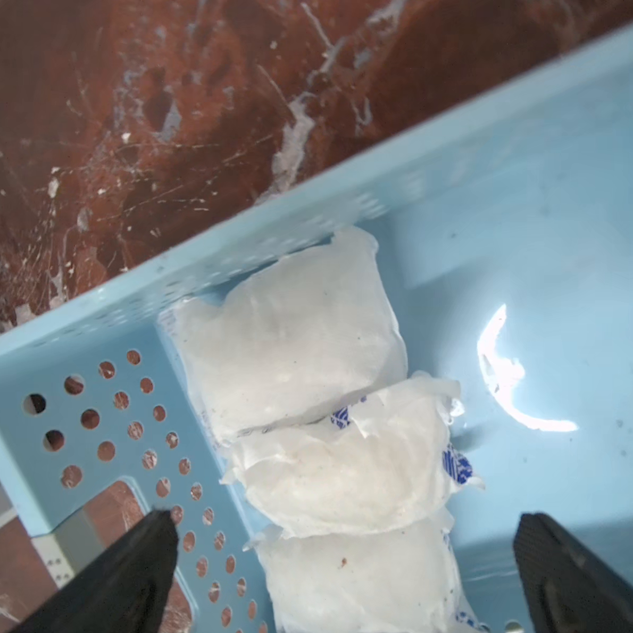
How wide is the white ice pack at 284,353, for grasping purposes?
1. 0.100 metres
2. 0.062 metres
2

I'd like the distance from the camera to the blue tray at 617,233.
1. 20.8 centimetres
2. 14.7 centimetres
2

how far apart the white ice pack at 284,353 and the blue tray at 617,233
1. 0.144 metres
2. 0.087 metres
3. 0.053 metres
1

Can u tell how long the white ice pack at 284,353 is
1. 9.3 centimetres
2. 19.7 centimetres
1

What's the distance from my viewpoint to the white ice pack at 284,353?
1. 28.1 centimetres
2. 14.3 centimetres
2

